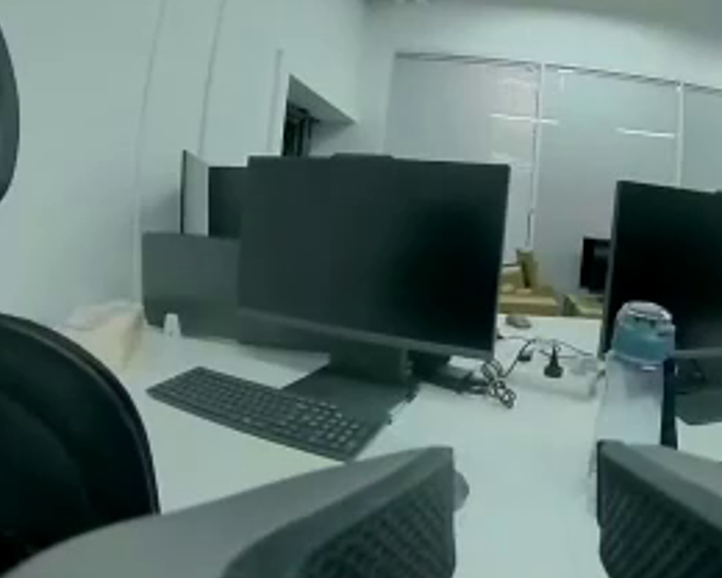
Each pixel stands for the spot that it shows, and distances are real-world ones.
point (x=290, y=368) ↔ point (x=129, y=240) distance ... 0.8 meters
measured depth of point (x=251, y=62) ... 1.8 meters
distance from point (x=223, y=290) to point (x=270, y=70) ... 1.4 meters
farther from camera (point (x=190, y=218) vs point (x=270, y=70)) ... point (x=270, y=70)
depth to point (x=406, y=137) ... 3.1 meters
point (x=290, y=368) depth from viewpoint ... 0.9 meters
